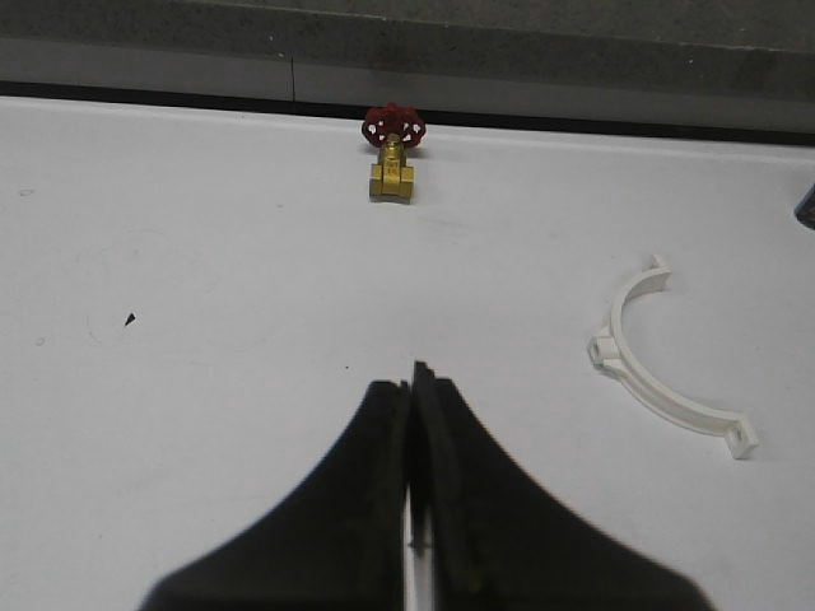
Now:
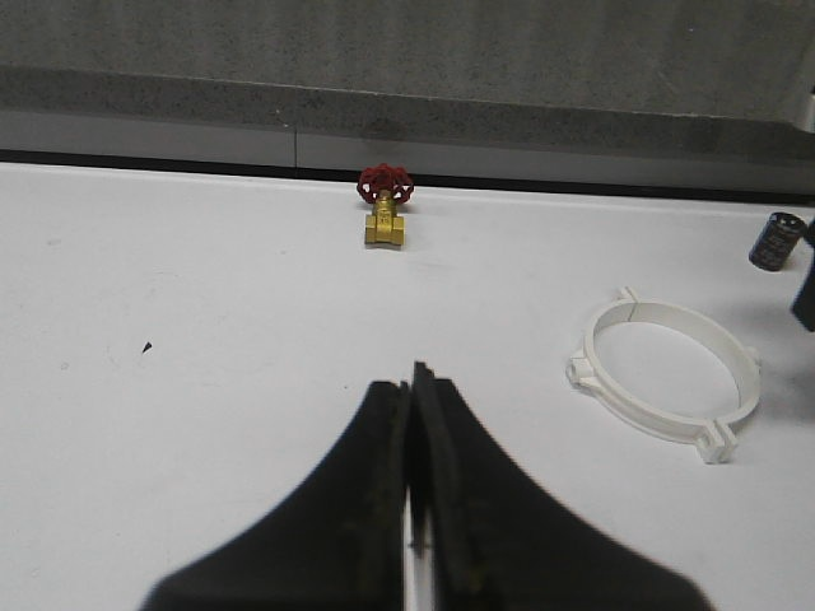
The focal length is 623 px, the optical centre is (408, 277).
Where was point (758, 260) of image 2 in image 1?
[805, 218]
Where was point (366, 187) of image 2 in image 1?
[372, 129]
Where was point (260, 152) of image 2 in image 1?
[253, 84]
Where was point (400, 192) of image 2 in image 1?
[410, 135]
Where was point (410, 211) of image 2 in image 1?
[421, 157]
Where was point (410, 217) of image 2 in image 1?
[421, 163]
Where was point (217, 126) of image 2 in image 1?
[203, 54]
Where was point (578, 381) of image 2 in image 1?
[602, 362]
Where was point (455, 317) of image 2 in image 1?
[468, 285]
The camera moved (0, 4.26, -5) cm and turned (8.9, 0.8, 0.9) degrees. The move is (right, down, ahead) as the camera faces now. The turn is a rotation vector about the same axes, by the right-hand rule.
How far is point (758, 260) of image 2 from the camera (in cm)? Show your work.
Match in image 1: (805, 218)
Lens distortion: small
Corrected for the turn = (805, 218) rotated by (-8.9, -0.8, -0.9) degrees = (791, 309)
Parallax in y = 309 - 260 = 49 px
Pixels from centre = 309 - 277 = 32 px
Depth = (focal length * move down - pixels from centre * move ahead) / parallax = (623 * 4.26 - 32 * (-5)) / 49 = (2653.98 - (-160)) / 49 = 2813.98 / 49 = 57.4 cm
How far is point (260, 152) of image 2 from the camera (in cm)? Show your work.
Match in image 1: (253, 84)
Lens distortion: small
Corrected for the turn = (253, 84) rotated by (-8.9, -0.8, -0.9) degrees = (247, 188)
Parallax in y = 188 - 152 = 36 px
Pixels from centre = 188 - 277 = -89 px
Depth = (focal length * move down - pixels from centre * move ahead) / parallax = (623 * 4.26 - (-89) * (-5)) / 36 = (2653.98 - 445) / 36 = 2208.98 / 36 = 61.4 cm
